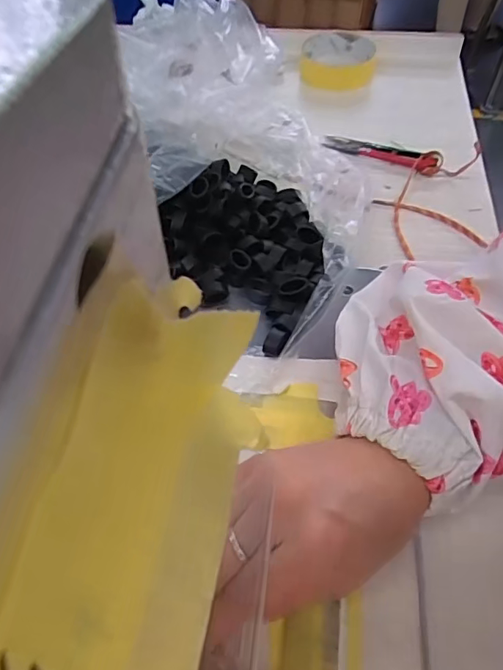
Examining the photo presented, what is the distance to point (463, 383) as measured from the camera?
0.768 feet

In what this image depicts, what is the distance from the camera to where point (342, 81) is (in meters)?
0.54

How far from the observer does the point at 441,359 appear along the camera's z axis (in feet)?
0.79

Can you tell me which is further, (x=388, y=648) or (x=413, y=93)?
(x=413, y=93)

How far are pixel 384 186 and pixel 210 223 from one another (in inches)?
6.52

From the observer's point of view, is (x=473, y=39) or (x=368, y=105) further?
(x=473, y=39)

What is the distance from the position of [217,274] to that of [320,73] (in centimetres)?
29.9

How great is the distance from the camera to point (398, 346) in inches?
11.28

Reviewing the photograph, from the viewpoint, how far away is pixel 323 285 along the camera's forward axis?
341 mm

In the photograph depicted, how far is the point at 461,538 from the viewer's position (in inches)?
10.46

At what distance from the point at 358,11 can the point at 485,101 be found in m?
0.80

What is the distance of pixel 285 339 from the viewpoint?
0.33 meters

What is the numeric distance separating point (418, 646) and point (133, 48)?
379 millimetres

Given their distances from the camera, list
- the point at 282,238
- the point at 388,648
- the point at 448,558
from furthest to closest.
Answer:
1. the point at 282,238
2. the point at 448,558
3. the point at 388,648

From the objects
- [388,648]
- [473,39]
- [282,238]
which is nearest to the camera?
[388,648]

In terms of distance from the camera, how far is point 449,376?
0.776ft

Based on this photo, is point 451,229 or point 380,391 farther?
point 451,229

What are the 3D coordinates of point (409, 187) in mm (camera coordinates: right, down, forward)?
(138, -129, 447)

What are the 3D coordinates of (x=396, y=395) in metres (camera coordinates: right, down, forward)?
(0.070, 0.029, 0.245)

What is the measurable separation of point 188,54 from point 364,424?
0.28 meters

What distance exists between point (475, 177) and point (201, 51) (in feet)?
0.82

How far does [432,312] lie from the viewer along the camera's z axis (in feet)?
0.87

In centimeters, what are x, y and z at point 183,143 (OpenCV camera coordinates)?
(-5.1, -14.5, 38.7)
